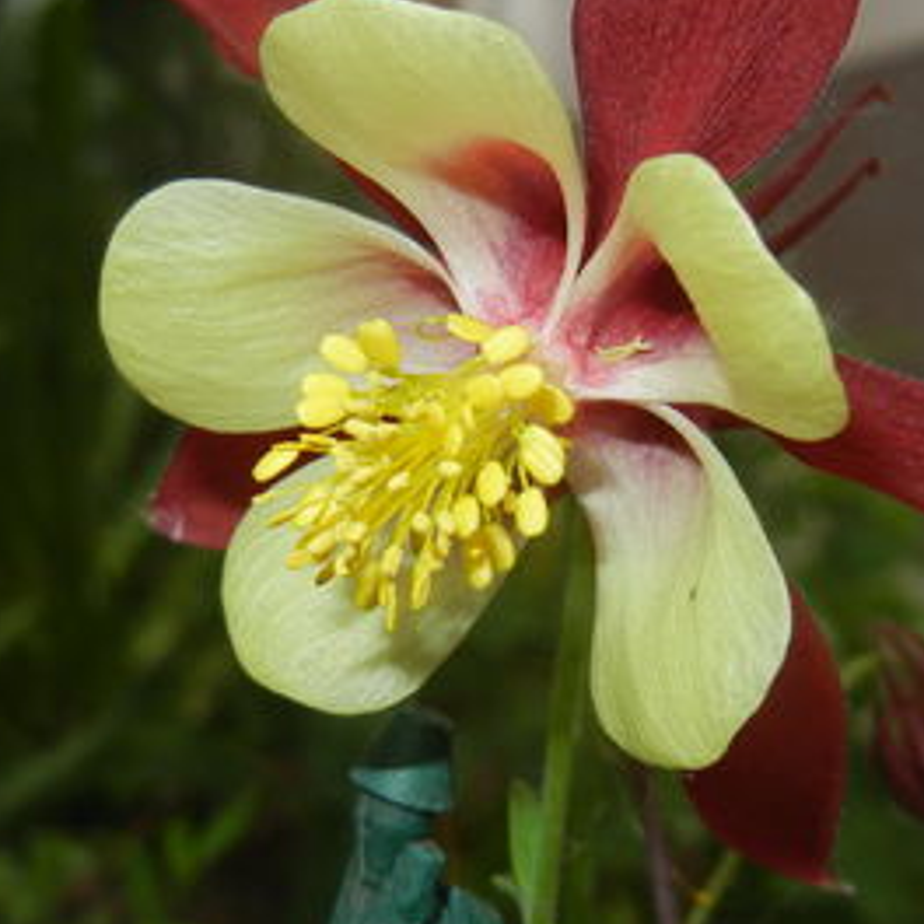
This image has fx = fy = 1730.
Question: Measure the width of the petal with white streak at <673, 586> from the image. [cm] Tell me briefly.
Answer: 1.2 cm wide.

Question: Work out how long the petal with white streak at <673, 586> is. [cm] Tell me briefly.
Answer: Approximately 2.3 cm.

